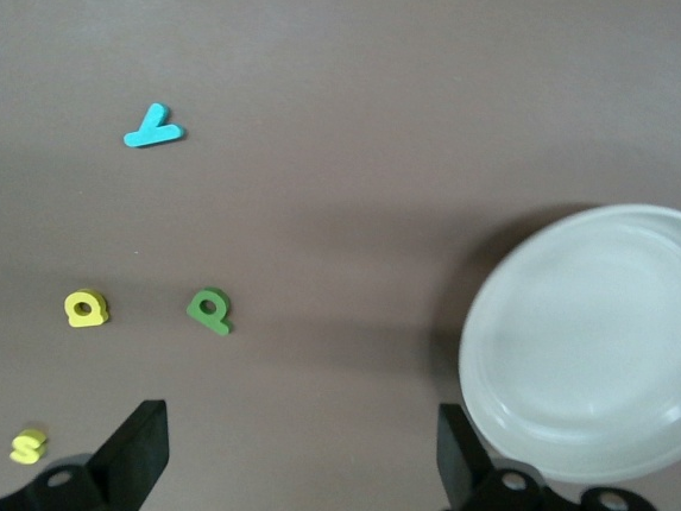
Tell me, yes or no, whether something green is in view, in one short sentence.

Yes, there is a green piece in view.

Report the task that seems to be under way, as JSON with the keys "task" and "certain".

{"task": "possibly picking up the small letter pieces and putting them on the plate", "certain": false}

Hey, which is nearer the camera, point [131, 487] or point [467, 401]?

Point [131, 487] is nearer the lens.

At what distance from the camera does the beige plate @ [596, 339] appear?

I'd say 32 cm.

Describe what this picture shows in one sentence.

An open black gripper is over a grey-brown surface with four small colourful letter-shaped pieces on the left and a round white plate on the right.

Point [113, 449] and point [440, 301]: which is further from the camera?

Point [440, 301].

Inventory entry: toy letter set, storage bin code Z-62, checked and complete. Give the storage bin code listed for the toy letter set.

Z-62

